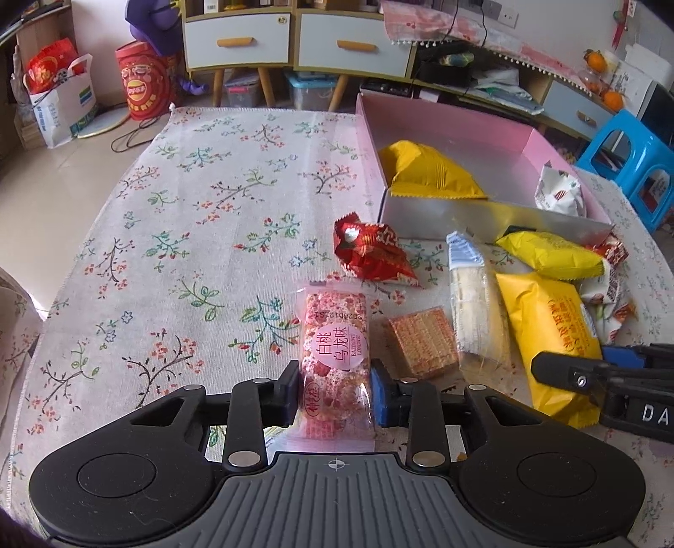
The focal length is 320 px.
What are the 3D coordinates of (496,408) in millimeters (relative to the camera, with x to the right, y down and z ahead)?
(47, 35, 82)

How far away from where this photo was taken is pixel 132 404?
14.9cm

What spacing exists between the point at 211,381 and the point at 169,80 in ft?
4.277

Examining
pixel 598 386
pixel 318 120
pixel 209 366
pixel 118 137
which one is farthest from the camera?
pixel 118 137

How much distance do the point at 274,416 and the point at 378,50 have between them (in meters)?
1.088

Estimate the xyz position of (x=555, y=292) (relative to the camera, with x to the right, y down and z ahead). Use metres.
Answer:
(0.135, 0.000, 0.163)

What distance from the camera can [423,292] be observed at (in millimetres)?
216

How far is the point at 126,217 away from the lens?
232mm

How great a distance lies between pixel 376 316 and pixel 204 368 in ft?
0.365

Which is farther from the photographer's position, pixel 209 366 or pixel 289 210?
pixel 289 210

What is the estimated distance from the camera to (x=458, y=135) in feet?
1.157

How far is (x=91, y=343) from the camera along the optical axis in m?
0.165

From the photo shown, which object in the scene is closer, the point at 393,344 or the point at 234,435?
the point at 234,435

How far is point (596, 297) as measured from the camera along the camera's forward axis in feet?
0.578

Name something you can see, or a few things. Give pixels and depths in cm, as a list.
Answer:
- pink peach snack bar (335, 358): 14.0 cm
- tabletop (190, 253): 21.6 cm

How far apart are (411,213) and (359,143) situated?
145 mm

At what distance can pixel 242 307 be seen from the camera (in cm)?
19.5

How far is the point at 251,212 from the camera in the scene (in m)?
0.246
